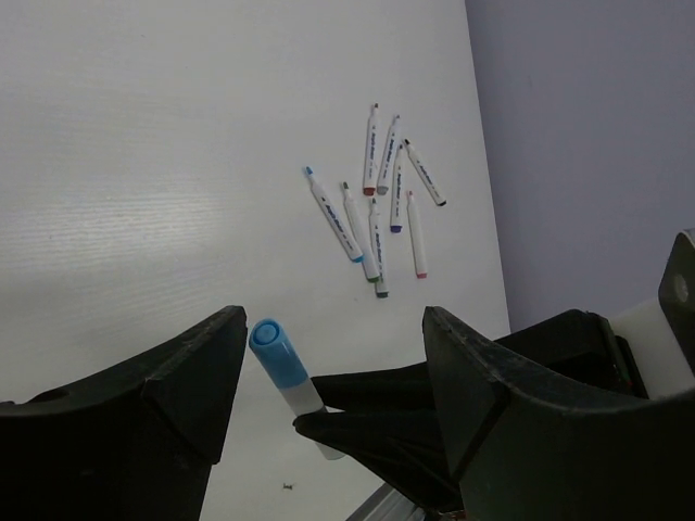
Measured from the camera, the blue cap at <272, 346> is 14 cm away.
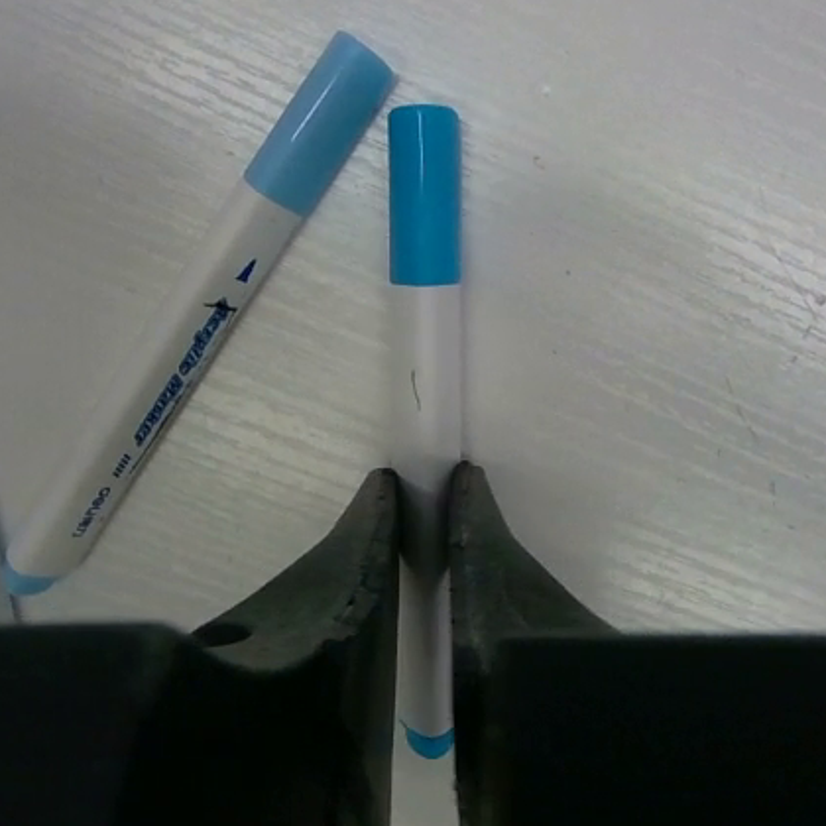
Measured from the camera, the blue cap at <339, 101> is 13 cm away.
